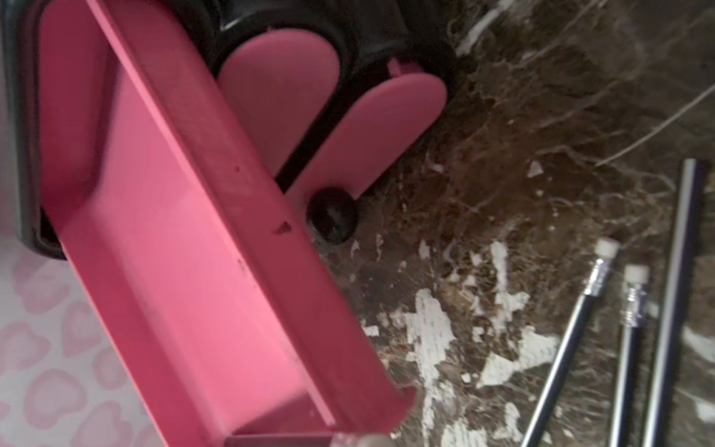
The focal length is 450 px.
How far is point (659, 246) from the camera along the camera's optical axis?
167 mm

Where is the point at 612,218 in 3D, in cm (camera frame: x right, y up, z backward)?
(9.3, 0.1, -17.9)

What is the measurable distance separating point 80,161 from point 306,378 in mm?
194

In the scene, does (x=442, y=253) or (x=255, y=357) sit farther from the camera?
(x=442, y=253)

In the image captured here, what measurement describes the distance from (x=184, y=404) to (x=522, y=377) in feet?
0.584

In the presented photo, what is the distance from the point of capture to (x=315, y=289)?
128 mm

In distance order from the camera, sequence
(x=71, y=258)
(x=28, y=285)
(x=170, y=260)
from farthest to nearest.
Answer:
(x=28, y=285) → (x=71, y=258) → (x=170, y=260)

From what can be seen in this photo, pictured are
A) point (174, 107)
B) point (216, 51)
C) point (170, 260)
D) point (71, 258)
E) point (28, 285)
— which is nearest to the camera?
point (174, 107)

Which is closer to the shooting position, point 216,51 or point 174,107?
point 174,107

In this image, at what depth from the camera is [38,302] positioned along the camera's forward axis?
1.821ft

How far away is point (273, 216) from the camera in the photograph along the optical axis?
0.435 ft

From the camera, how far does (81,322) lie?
580 mm

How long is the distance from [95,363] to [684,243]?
65.6cm

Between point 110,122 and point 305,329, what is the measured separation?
0.516 ft

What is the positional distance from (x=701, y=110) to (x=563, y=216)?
53 mm

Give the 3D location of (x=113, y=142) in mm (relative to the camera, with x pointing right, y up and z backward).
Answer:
(-122, 37, -219)

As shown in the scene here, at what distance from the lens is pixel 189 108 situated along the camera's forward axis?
13.4 cm

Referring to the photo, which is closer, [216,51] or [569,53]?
[216,51]

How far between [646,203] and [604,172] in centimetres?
1.8

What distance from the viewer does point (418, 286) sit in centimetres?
25.6

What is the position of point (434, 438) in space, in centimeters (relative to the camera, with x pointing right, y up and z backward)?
(4.1, -11.0, -24.5)

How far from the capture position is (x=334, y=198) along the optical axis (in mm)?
254

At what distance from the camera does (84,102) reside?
0.192 m
